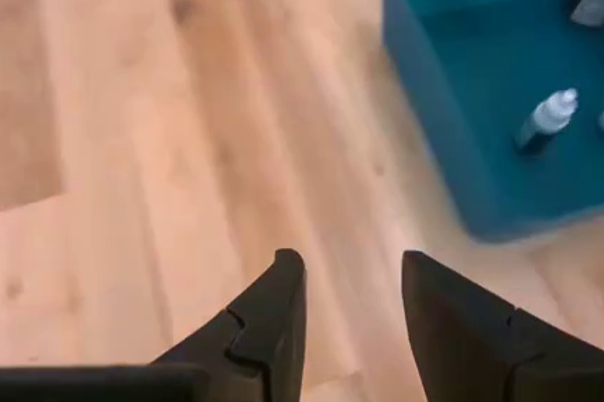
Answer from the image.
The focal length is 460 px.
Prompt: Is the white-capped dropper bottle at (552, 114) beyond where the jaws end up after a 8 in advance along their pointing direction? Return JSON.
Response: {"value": false}

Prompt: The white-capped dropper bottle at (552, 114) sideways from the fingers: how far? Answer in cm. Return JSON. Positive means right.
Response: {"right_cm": 12.0}

